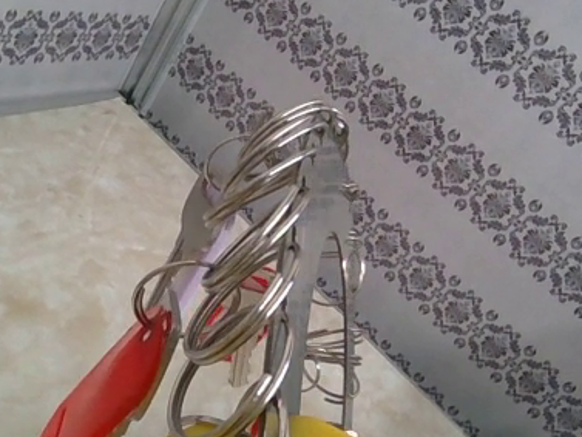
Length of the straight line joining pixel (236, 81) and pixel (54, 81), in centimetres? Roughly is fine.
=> 24 centimetres.
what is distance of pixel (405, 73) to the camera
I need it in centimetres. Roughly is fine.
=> 72 centimetres.
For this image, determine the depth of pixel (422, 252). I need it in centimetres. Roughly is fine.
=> 77 centimetres.
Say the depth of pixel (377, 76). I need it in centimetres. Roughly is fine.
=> 74 centimetres.
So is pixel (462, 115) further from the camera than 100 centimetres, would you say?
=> No.
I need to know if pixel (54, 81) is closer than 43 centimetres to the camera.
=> No.
